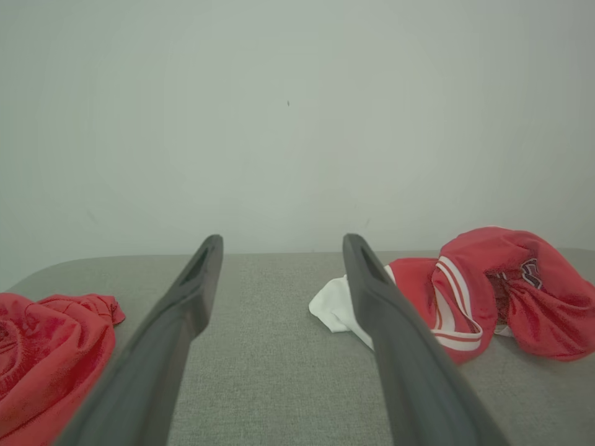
Out of the spot at (199, 263) and the spot at (429, 282), the one further from the camera is the spot at (429, 282).
From the lens, the spot at (487, 222) is about 737 mm away.
The depth of the spot at (365, 168) is 657 mm.
The distance between the lens and the spot at (129, 122) is 567 mm.
In the comparison between the spot at (527, 186) and the spot at (460, 332), the closer to the camera is the spot at (460, 332).
From the spot at (487, 222) to the spot at (527, 186) it is 120 mm.
